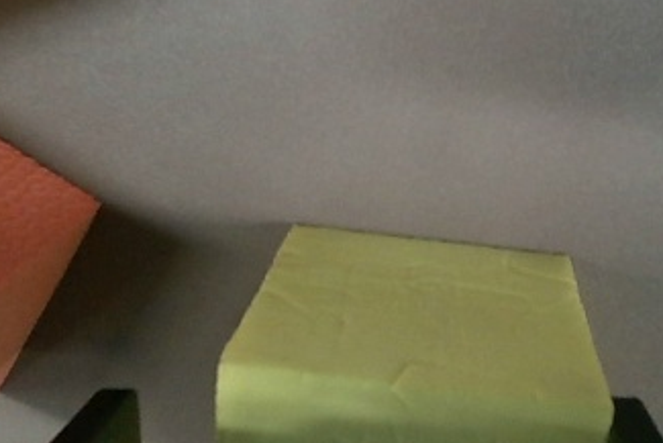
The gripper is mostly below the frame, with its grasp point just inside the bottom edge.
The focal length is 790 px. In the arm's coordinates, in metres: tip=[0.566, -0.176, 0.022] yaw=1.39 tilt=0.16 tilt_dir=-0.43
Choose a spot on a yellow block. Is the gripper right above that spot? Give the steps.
Yellow block: at (409, 427)
Where the gripper would land: (370, 438)
Gap right in the picture ≈ 0.010 m
Gap up in the picture ≈ 0.024 m
Picture right, in the arm's axes = (cos(yaw), sin(yaw)) = (cos(1.39), sin(1.39)) = (0.180, 0.984)
Picture up, in the arm's axes = (-sin(yaw), cos(yaw)) = (-0.984, 0.180)
Move = gap right × picture right + gap up × picture up = 0.010 × (0.180, 0.984) + 0.024 × (-0.984, 0.180) = (-0.022, 0.014) m
New position = tip + move = (0.566, -0.176) + (-0.022, 0.014) = (0.544, -0.162) m
Distance to move = √((-0.022)² + 0.014²) = 0.026 m
Lined up (within 0.02 m)? 0.026 ≥ 0.02, so no
